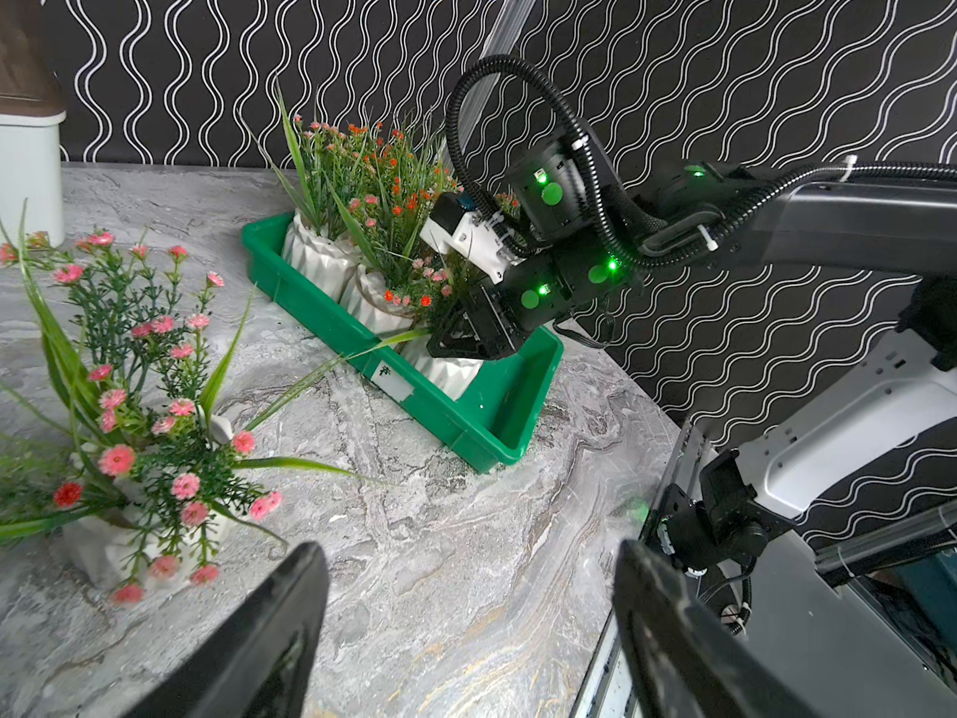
you're the gripper. is the storage box seen at x=467, y=422 less than 6 inches from your fingertips? Yes or no?

no

